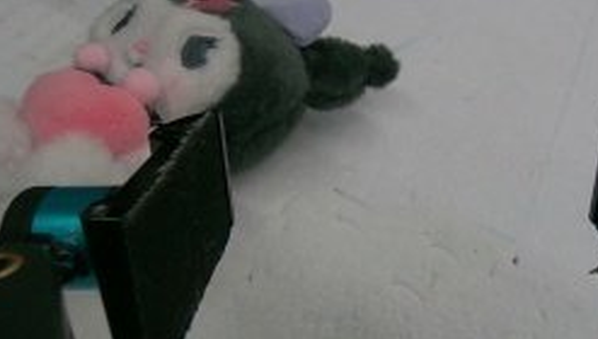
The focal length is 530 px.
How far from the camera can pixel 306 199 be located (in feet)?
0.597

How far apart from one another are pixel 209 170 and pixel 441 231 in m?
0.101

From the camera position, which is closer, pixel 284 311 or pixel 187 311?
pixel 187 311

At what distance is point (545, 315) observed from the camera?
157 millimetres

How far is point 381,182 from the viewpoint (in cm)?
18.7

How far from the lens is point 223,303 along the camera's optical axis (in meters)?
0.160

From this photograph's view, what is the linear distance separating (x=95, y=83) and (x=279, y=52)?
51 millimetres

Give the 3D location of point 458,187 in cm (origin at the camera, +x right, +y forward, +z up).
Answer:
(5.8, 18.6, -0.7)

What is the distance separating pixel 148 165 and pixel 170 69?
0.069 meters

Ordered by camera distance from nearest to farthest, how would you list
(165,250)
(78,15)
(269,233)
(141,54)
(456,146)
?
1. (165,250)
2. (141,54)
3. (269,233)
4. (456,146)
5. (78,15)

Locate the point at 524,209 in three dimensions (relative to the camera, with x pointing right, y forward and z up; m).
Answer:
(0.081, 0.181, -0.014)

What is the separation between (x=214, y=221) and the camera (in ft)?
0.335

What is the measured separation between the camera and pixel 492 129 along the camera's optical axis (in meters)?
0.203

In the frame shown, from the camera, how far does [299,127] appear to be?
201 mm

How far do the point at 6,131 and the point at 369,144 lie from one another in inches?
4.50

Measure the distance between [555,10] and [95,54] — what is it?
0.216 meters

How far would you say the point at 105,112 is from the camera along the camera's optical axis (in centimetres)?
13.8

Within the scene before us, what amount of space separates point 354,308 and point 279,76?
74mm

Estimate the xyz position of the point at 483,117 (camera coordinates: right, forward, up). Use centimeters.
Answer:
(7.5, 20.7, 2.1)

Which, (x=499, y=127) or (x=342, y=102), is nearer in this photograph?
(x=342, y=102)

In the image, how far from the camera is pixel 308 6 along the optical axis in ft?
0.575

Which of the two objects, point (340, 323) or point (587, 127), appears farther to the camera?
point (587, 127)

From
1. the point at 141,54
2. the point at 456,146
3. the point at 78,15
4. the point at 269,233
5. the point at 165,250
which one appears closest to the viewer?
the point at 165,250
